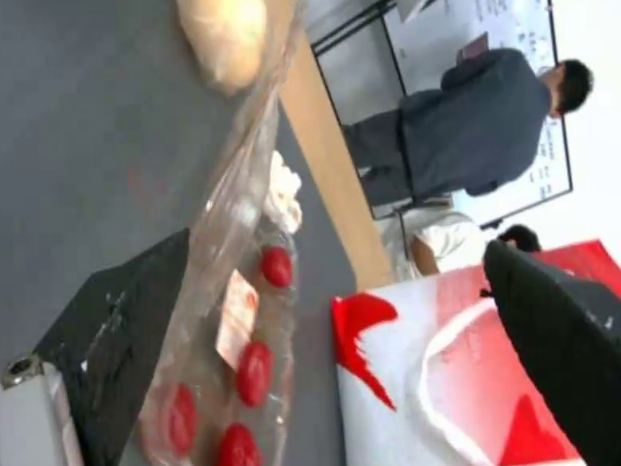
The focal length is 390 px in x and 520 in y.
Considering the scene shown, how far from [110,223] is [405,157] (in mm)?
1990

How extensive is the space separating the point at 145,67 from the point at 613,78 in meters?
3.148

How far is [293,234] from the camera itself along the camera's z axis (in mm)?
411

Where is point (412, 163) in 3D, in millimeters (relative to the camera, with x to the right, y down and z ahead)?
(528, -271, 2024)

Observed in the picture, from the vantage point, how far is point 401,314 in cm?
39.9

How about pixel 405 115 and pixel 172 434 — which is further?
pixel 405 115

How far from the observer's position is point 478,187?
2042mm

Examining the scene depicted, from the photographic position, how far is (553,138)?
267.4cm

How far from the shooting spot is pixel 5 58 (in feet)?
0.554

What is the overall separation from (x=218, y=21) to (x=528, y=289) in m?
0.259

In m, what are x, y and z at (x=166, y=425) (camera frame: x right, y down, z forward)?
(-0.064, 0.064, 0.167)

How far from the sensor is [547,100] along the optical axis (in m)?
1.972

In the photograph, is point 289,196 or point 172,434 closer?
point 172,434

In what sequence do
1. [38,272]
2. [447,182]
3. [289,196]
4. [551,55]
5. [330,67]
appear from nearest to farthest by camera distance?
[38,272] → [289,196] → [447,182] → [551,55] → [330,67]

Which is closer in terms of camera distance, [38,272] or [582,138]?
[38,272]

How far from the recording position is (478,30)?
268.4 cm

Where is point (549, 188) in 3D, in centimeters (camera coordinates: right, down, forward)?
(173.2, -24.4, 280.6)

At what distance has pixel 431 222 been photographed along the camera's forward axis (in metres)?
2.240

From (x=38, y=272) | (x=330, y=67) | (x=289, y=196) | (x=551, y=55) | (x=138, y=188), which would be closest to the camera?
(x=38, y=272)

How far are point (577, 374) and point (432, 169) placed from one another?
6.639ft

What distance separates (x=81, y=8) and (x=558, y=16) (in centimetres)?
297.0

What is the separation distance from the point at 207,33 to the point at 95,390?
252 mm

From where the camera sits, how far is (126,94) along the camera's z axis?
23.3 centimetres
